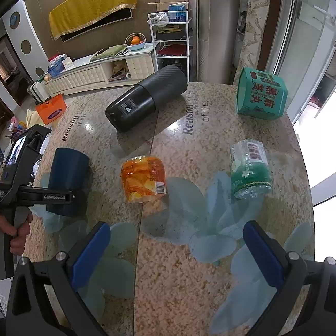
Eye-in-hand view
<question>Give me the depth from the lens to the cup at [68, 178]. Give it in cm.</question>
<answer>23.4 cm.</answer>
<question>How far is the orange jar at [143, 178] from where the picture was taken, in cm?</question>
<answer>20.7 cm.</answer>
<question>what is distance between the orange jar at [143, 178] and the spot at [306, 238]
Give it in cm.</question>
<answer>30.3 cm.</answer>
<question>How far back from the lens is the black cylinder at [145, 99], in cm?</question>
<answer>28.0 cm.</answer>
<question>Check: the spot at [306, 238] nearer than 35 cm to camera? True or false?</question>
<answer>True.</answer>
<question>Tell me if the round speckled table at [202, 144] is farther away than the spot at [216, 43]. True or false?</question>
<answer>False.</answer>
